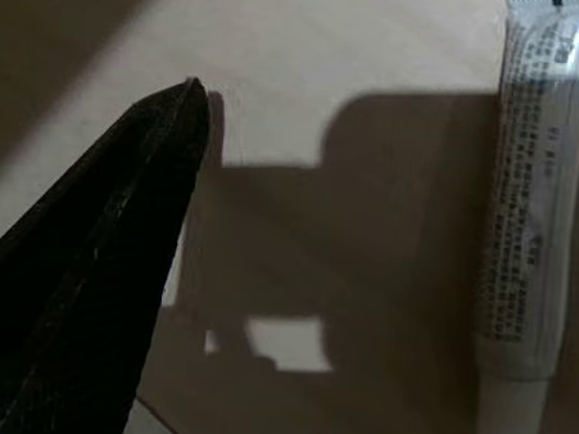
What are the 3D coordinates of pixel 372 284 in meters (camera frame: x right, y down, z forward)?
(0.015, 0.011, 0.144)

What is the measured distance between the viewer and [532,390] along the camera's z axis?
130 millimetres

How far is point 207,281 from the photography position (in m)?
0.151

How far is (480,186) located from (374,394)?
0.131ft

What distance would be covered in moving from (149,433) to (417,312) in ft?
0.169

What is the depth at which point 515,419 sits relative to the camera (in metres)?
0.131

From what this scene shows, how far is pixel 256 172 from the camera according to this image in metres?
0.148

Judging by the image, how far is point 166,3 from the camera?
0.497ft

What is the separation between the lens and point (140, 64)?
6.06 inches

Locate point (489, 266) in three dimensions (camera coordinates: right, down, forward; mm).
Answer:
(31, 8, 128)

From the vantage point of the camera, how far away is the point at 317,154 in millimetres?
145

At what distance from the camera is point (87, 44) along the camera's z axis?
0.509 feet

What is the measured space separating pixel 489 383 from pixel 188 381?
0.053 m

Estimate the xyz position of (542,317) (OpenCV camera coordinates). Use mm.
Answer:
(39, 16, 126)

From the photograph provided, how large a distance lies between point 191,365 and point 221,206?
1.10 inches

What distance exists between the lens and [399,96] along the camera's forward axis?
5.57 inches

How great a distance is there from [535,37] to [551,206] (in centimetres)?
2.7

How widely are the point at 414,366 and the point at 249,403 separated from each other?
0.029m
